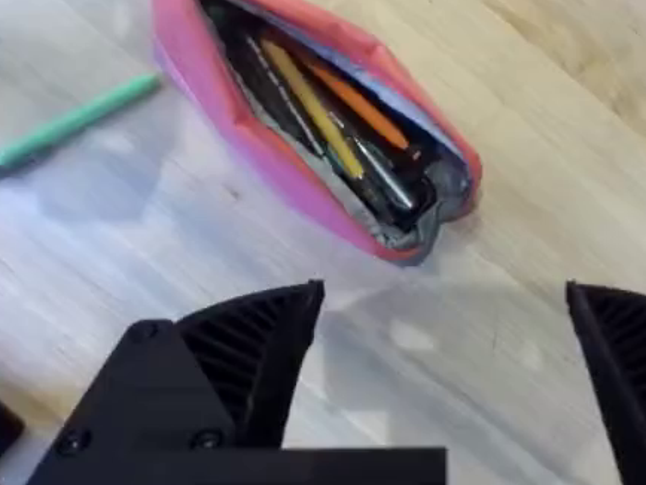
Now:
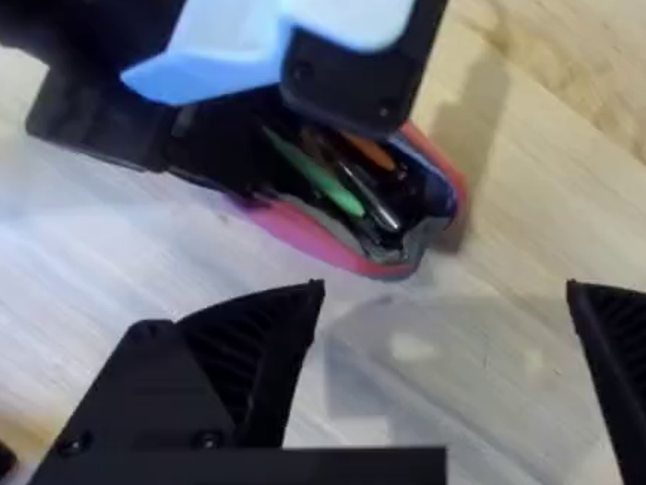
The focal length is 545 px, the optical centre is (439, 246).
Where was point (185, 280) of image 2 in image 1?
[196, 255]
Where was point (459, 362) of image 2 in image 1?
[468, 344]
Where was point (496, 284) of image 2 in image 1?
[508, 268]
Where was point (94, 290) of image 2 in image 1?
[104, 262]
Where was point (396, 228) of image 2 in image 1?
[409, 207]
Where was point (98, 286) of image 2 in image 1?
[109, 258]
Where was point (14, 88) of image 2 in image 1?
[26, 56]
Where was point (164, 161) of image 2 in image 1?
moved
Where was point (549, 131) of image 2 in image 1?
[567, 115]
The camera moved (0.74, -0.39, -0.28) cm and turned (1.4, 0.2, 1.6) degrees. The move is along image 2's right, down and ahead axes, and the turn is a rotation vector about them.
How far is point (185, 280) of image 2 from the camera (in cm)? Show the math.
Match in image 1: (196, 255)
Lens distortion: small
With the camera's turn undone = (196, 255) rotated by (-1.4, -0.2, -1.6) degrees = (194, 275)
Disparity in x = 194 - 185 = 9 px, too small to triangulate
Depth ≈ 36.6 cm
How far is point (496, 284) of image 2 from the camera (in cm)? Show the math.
Match in image 1: (508, 268)
Lens distortion: small
With the camera's turn undone = (508, 268) rotated by (-1.4, -0.2, -1.6) degrees = (507, 279)
Disparity in x = 507 - 496 = 11 px
Pixels from centre = 507 - 439 = 68 px
Depth = (focal length × move right - pixels from centre × move ahead) / disparity = (545 × 0.74 - 68 × (-0.28)) / 11 = (403.3 - (-19.04)) / 11 = 422.34 / 11 = 38.4 cm
